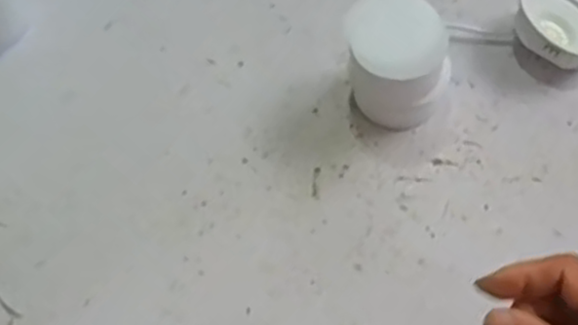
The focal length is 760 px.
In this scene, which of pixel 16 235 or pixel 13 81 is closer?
pixel 16 235

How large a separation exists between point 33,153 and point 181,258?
13.2cm

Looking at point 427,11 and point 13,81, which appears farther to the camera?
point 13,81

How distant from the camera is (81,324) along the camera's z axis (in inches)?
18.63

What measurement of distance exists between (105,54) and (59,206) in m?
0.121

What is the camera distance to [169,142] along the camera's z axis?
0.528 metres

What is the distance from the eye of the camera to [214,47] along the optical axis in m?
0.569

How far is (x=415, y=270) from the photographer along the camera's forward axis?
18.16 inches

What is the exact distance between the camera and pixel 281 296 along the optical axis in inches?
18.32

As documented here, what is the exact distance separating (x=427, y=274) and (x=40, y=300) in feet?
0.758

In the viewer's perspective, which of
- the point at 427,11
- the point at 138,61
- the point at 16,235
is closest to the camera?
the point at 427,11

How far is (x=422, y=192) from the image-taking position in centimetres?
48.7

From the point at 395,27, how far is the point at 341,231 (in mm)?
132

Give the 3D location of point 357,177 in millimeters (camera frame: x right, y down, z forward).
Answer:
(45, 10, 499)

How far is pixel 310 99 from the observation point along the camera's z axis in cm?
53.3

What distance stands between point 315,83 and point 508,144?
142 mm

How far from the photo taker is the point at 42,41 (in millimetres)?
584

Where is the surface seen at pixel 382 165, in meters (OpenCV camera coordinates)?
(0.062, 0.002, 0.501)

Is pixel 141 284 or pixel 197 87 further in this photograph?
pixel 197 87

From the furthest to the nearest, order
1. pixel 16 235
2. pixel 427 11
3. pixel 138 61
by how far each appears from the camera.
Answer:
pixel 138 61
pixel 16 235
pixel 427 11

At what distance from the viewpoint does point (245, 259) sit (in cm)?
48.0

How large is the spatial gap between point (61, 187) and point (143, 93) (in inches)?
3.29

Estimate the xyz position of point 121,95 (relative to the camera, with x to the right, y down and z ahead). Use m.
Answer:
(-0.115, -0.047, 0.552)
